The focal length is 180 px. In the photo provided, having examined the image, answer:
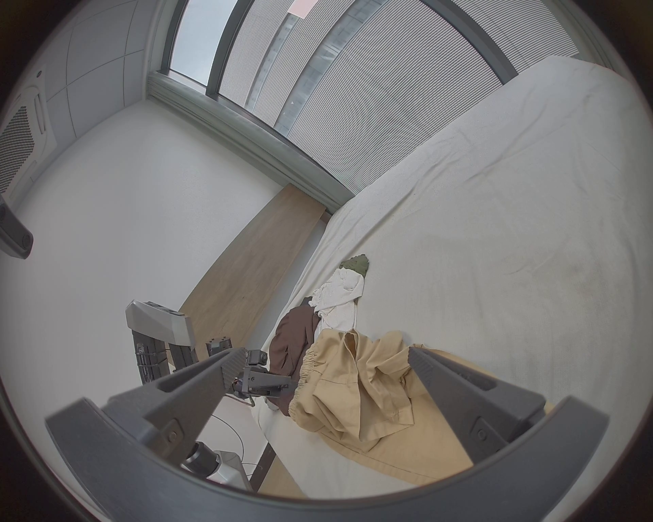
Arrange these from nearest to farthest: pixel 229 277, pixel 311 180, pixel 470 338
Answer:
1. pixel 470 338
2. pixel 229 277
3. pixel 311 180

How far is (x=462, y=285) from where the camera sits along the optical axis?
25.1cm

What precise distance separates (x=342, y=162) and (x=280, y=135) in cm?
56.7

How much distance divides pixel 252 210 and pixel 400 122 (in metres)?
1.189

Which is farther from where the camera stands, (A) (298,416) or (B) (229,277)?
(B) (229,277)

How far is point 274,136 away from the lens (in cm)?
119.2

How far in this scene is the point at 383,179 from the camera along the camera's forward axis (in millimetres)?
983

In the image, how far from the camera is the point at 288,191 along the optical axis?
1369 mm

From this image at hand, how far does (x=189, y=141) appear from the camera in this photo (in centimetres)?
107.5

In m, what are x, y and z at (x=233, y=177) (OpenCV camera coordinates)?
(-0.737, -0.669, 1.230)

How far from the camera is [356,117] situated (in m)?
0.958

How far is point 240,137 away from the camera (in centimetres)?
112.8

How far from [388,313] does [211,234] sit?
1.113 m

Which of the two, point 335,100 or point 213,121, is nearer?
point 335,100

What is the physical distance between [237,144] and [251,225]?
0.770 meters

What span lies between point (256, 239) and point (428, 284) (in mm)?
1032

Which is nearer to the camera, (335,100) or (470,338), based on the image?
(470,338)

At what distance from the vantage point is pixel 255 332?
904mm

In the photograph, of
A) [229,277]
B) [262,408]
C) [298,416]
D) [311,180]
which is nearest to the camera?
[298,416]

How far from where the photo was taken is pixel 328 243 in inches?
41.90

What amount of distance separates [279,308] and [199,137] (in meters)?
1.614

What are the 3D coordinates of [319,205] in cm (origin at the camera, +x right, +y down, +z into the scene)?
(-5.6, -48.1, 146.6)

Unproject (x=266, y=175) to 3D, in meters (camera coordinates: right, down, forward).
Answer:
(-0.522, -0.756, 1.416)
